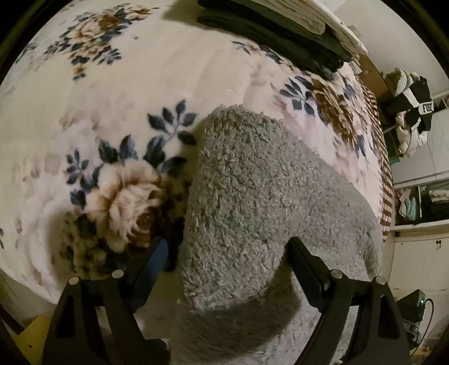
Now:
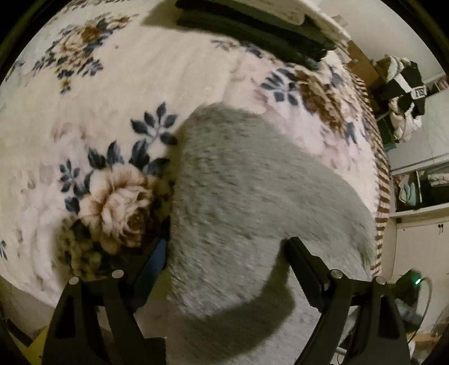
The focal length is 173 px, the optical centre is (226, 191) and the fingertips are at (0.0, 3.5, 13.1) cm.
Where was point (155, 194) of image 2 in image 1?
[169, 194]
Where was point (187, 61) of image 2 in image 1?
[208, 61]
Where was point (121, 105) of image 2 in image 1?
[138, 99]
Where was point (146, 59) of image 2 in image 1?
[166, 53]
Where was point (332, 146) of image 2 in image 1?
[343, 158]
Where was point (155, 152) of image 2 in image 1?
[171, 150]
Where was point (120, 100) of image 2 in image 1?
[138, 93]
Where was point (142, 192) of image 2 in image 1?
[154, 191]
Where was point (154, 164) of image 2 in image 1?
[170, 163]
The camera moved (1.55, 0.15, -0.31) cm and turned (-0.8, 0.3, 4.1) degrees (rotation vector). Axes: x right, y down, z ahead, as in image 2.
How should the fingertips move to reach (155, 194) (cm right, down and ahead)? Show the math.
In image 1: (169, 194)
Lens distortion: too large to triangulate
Estimated depth: about 17.0 cm
Right of the camera: about -7.4 cm
Down from the camera: about 0.3 cm
From the fingertips = (right, down, depth) - fingertips = (-7.4, 0.3, 17.0) - (0.0, 3.5, 13.1) = (-7.4, -3.2, 3.9) cm
Is that point where the fingertips would close? no
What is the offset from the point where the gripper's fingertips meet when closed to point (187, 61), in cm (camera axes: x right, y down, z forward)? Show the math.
In image 1: (208, 61)
Lens distortion: too large to triangulate
Estimated depth: about 17.7 cm
Right of the camera: about -5.2 cm
Down from the camera: about -17.1 cm
From the fingertips = (right, down, depth) - fingertips = (-5.2, -17.1, 17.7) - (0.0, 3.5, 13.1) = (-5.2, -20.6, 4.6) cm
Is that point where the fingertips would close? no
